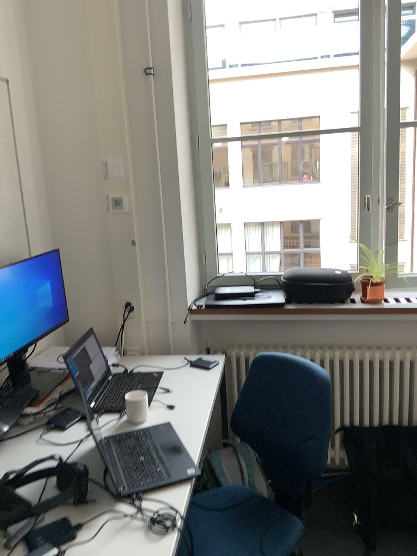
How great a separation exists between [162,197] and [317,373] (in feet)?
3.62

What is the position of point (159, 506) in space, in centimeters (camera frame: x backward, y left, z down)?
(-127, 12, 58)

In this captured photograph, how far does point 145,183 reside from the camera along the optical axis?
2302 millimetres

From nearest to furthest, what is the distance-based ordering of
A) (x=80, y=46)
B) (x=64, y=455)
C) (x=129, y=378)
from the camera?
1. (x=64, y=455)
2. (x=129, y=378)
3. (x=80, y=46)

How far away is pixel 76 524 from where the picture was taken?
1.23 metres

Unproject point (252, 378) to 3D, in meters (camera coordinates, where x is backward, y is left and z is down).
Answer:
(-1.89, -0.17, 0.38)

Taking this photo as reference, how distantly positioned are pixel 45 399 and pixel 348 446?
4.82 feet

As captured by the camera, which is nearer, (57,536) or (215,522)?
(57,536)

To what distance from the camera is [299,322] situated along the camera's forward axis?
96.9 inches

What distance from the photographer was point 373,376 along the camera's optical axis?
7.90ft

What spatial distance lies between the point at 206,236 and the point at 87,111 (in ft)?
2.79

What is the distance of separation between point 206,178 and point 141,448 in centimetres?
147

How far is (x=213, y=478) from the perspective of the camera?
2.16m

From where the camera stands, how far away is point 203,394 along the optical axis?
1913mm

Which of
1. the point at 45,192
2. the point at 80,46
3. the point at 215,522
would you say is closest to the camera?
the point at 215,522

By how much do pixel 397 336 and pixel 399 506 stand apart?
0.76 metres

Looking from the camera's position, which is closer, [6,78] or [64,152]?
[6,78]

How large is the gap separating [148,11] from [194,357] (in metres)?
1.58

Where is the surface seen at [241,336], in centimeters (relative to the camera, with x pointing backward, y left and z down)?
(-252, -17, 30)

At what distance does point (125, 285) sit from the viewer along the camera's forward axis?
7.99ft

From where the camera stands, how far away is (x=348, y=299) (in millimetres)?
2397

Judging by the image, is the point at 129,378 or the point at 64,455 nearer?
the point at 64,455

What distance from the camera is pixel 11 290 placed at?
177 cm
